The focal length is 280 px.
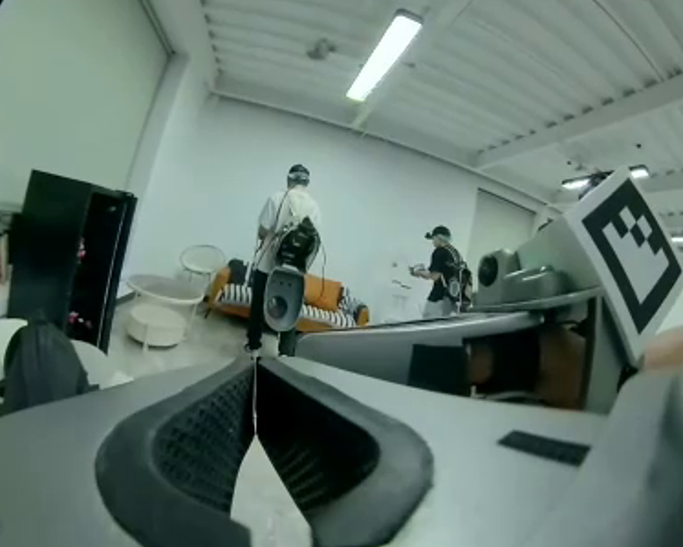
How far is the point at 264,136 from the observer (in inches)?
124.39

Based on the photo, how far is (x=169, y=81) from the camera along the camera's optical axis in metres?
1.88

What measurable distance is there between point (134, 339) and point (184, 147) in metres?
2.23

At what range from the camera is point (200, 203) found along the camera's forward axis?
3.01 m

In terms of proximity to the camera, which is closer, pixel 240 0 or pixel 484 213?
pixel 240 0

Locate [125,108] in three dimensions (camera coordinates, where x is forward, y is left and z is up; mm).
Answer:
(1478, 1658, 1298)

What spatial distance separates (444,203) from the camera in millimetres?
3987

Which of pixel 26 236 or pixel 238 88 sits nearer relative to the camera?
pixel 26 236

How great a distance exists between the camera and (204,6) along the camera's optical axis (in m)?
1.54

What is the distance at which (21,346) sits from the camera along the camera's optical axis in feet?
1.38

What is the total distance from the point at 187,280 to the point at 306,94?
9.297 feet

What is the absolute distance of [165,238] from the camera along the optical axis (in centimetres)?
288.5

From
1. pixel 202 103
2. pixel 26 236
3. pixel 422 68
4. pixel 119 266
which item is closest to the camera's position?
pixel 26 236

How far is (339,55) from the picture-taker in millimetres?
2245

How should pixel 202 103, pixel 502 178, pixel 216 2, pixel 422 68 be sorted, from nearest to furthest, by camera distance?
pixel 216 2 < pixel 422 68 < pixel 202 103 < pixel 502 178

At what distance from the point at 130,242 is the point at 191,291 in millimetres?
771

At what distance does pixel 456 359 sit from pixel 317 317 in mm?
2910

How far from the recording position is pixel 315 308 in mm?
3160

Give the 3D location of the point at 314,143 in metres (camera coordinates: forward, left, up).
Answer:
(3.362, 0.295, 1.687)

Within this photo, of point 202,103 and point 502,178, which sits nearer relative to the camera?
point 202,103

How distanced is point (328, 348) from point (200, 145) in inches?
144.07

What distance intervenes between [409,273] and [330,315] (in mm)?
1289

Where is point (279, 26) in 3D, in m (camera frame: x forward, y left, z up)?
(1.855, 0.416, 2.217)
